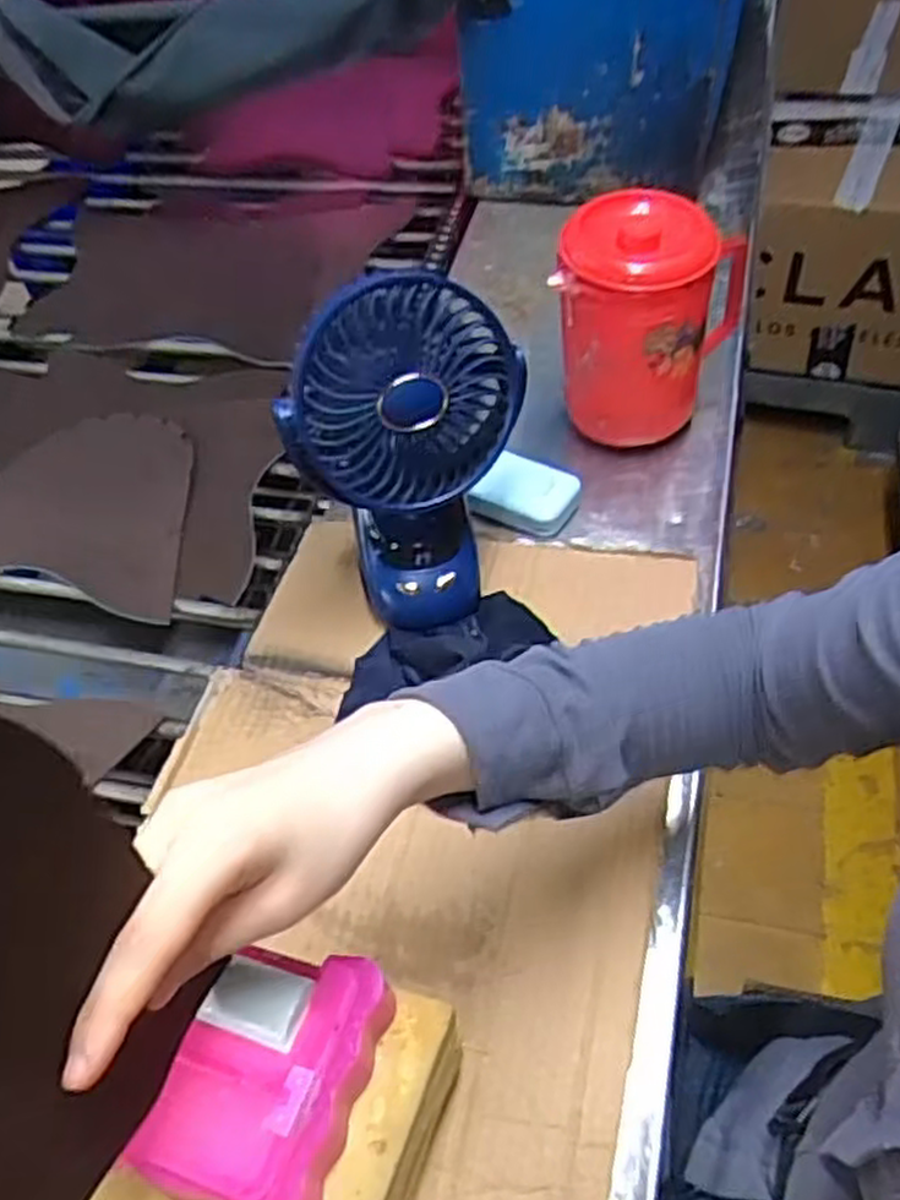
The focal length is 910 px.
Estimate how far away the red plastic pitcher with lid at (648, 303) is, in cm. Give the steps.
Opposite edges: (648, 188), (648, 447)
Real span: about 20.2 cm
Apparent span = 447 - 188 = 259 px
Distance from the camera = focal length * real span / apparent span = 910 * 20.2 / 259 = 71.0 cm
